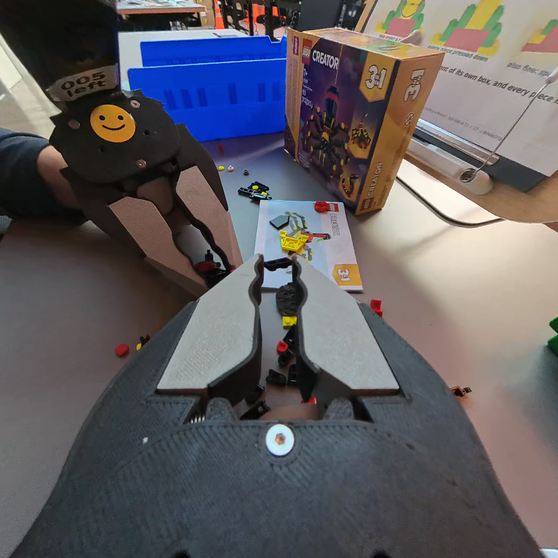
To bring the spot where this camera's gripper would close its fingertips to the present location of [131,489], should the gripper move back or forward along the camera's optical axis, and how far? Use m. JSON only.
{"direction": "back", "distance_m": 0.110}

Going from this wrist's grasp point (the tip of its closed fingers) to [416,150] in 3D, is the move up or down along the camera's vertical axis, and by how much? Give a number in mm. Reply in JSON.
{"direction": "up", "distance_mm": 115}

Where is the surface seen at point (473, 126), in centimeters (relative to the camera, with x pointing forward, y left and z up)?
(21.2, -17.7, 13.8)

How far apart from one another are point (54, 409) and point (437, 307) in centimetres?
29.7

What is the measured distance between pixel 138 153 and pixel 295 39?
0.25 meters

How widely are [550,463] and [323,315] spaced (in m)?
0.18

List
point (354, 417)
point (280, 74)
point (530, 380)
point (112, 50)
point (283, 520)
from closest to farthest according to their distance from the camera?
point (283, 520) < point (354, 417) < point (112, 50) < point (530, 380) < point (280, 74)

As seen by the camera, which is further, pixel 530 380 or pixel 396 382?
pixel 530 380

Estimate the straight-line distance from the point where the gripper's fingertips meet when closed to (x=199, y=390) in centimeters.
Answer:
10.2

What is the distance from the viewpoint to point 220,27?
4.48m

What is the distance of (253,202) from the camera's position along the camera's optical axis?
0.30 m

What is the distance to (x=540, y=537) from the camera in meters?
0.12

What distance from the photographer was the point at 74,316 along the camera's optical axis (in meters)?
0.20

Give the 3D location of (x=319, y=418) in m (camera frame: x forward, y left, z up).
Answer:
(0.149, -0.026, -0.088)

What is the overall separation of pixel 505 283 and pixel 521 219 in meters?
0.06

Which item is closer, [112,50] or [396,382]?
[396,382]

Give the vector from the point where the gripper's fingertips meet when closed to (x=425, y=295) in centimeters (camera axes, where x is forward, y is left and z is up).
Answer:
(5.9, -13.3, -2.9)

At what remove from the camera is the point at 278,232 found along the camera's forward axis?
260 mm

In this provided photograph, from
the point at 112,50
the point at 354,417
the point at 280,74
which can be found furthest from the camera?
the point at 280,74

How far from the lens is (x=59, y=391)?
16.2cm

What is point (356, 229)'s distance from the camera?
26.7 cm

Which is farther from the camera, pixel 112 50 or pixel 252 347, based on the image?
pixel 112 50

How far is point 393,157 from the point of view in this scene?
0.24 m

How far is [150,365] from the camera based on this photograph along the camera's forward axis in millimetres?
69

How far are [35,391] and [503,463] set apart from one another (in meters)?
0.30

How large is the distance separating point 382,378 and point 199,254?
214 millimetres

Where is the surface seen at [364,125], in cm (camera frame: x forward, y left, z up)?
(22.0, -8.1, 14.4)
